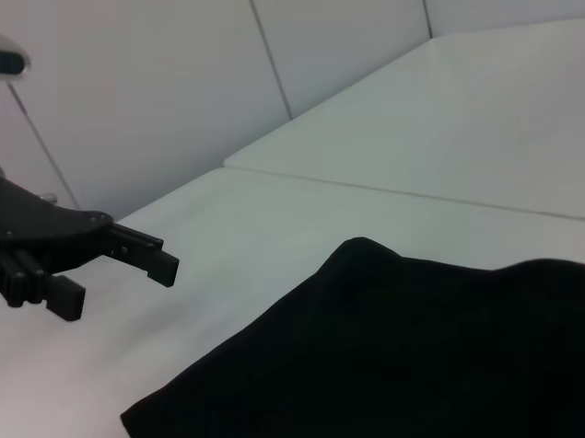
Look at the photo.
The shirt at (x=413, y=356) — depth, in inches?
Roughly 14.2 inches from the viewpoint.
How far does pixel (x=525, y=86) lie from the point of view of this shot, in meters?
About 0.741 meters from the camera.
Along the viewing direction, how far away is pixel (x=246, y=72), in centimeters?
Roughly 93.5 centimeters.
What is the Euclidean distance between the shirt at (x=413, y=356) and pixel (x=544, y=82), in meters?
Around 0.521 meters.
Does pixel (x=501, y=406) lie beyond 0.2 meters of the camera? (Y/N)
Y
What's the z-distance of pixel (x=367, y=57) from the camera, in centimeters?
Maybe 107.8 centimeters.
